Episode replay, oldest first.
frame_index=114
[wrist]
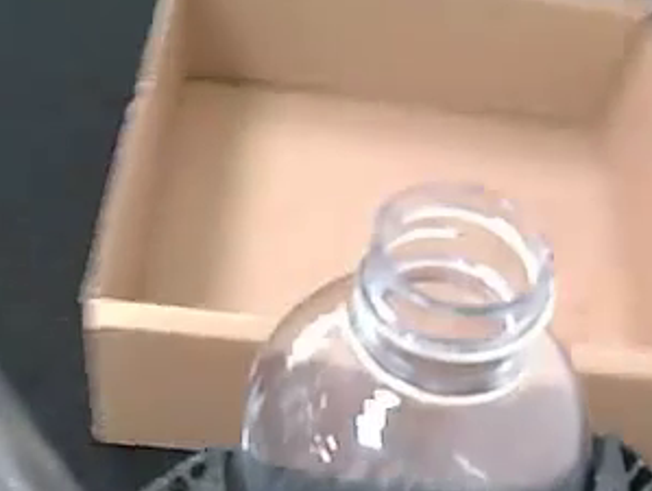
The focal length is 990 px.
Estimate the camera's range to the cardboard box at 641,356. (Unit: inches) 8.3in
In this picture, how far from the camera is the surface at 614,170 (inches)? 12.4in
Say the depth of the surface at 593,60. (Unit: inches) 12.5in
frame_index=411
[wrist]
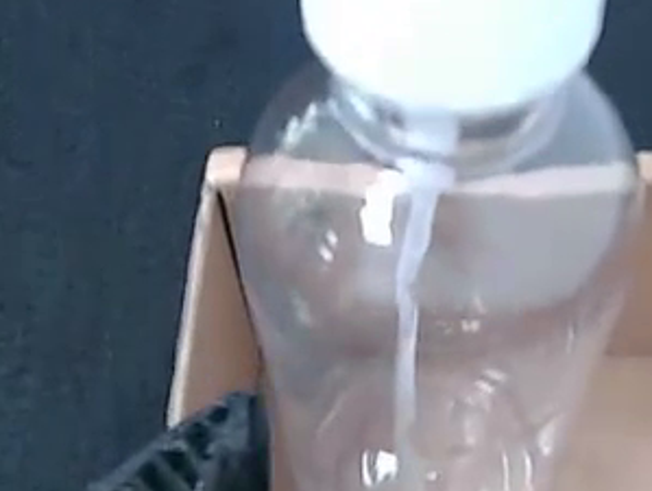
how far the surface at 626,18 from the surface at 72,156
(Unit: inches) 4.9in
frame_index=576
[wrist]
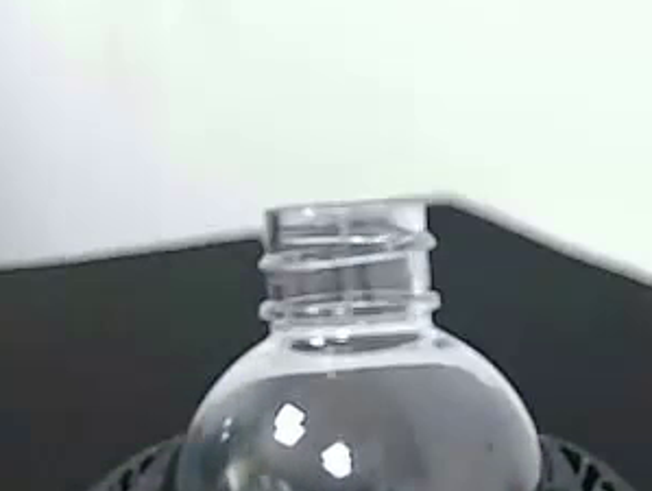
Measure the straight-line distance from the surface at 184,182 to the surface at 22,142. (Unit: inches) 12.2in
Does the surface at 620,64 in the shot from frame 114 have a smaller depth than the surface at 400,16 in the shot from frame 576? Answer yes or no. Yes
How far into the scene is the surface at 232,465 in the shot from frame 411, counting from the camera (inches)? 4.6in
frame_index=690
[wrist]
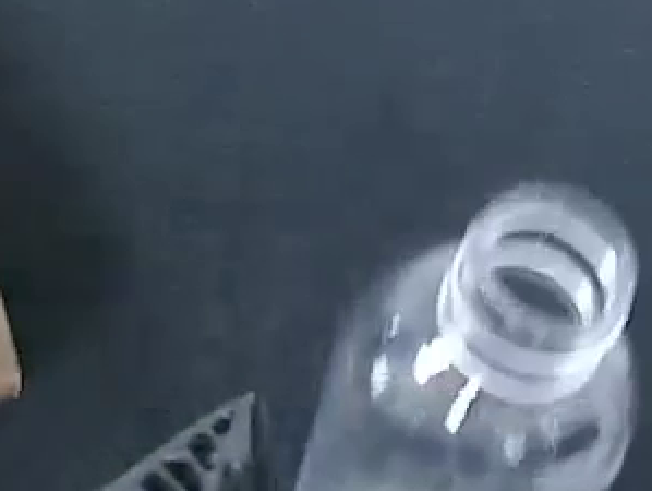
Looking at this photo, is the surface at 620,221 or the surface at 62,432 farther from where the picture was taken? The surface at 620,221
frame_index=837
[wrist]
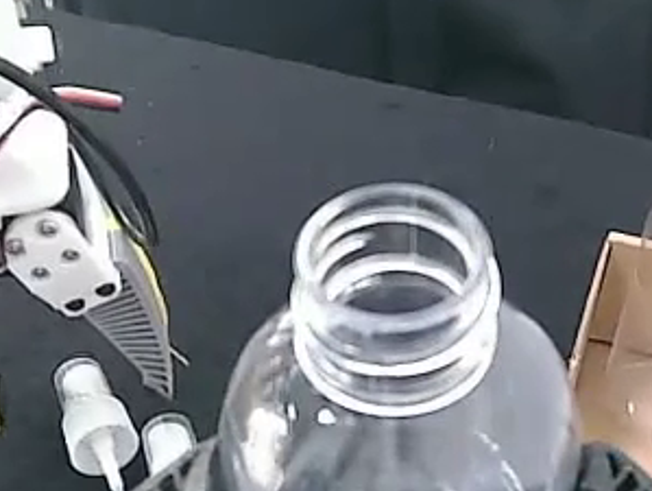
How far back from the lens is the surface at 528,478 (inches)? 4.3in
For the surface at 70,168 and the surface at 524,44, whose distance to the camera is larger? The surface at 524,44
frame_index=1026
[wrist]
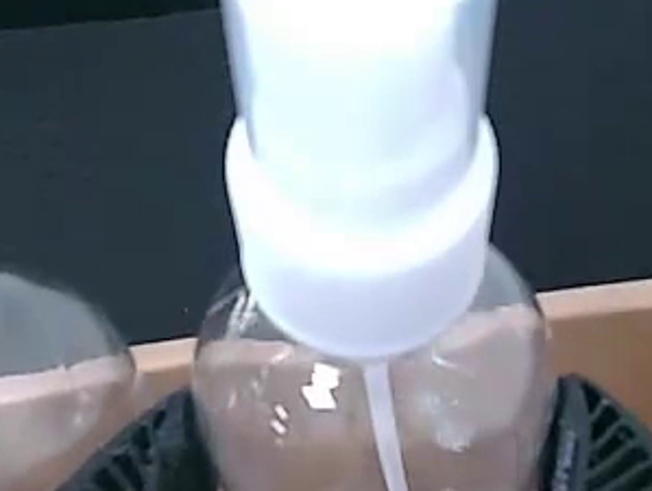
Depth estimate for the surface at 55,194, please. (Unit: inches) 9.9in
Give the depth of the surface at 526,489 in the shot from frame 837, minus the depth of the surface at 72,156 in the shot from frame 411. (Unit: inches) -4.0in
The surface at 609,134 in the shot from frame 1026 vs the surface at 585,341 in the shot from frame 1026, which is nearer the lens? The surface at 585,341 in the shot from frame 1026
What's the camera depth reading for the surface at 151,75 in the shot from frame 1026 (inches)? 10.9in
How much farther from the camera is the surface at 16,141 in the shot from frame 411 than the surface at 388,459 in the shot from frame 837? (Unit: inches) 4.3in
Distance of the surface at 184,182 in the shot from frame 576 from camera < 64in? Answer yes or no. Yes
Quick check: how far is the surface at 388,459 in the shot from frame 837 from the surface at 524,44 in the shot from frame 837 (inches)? 27.5in
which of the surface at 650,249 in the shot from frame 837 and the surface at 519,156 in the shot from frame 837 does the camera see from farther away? The surface at 519,156 in the shot from frame 837
